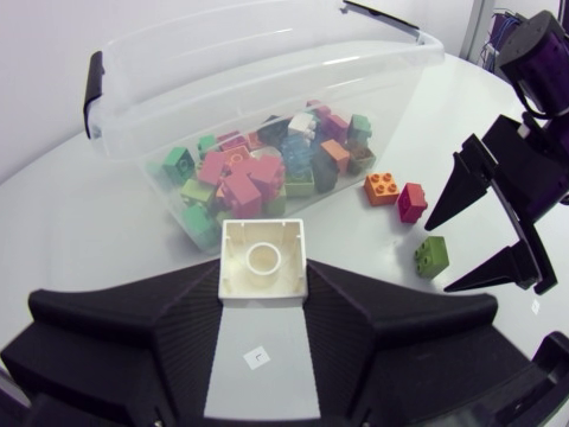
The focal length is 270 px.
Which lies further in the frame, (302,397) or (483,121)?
(483,121)

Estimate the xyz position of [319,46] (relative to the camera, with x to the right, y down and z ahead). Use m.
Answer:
(0.050, -0.218, 0.304)

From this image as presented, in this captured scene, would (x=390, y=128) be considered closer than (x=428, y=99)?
Yes

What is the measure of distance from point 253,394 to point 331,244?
15.9 cm

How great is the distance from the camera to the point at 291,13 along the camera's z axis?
0.833ft

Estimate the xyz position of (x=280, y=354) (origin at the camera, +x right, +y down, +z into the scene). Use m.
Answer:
(-0.002, 0.119, 0.205)

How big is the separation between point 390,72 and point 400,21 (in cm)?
11.3

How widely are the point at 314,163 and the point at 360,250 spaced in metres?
0.10

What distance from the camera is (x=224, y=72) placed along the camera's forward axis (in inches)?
10.50

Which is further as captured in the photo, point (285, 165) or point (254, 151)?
point (285, 165)

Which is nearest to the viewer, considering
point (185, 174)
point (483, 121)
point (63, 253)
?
point (185, 174)

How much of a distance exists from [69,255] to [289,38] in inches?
14.79

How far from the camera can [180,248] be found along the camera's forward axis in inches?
10.15

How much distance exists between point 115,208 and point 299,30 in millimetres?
317

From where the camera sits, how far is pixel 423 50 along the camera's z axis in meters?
0.16

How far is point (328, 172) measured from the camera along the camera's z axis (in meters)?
0.25

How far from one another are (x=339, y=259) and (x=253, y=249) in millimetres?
179

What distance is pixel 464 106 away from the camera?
17.50 inches

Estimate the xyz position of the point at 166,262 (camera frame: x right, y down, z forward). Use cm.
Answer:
(-11.7, 5.1, 24.8)

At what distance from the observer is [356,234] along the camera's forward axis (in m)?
0.27

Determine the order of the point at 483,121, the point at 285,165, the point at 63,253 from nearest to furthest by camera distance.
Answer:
1. the point at 285,165
2. the point at 63,253
3. the point at 483,121

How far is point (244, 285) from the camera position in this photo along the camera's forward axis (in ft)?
0.30

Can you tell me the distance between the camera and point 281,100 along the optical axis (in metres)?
0.12
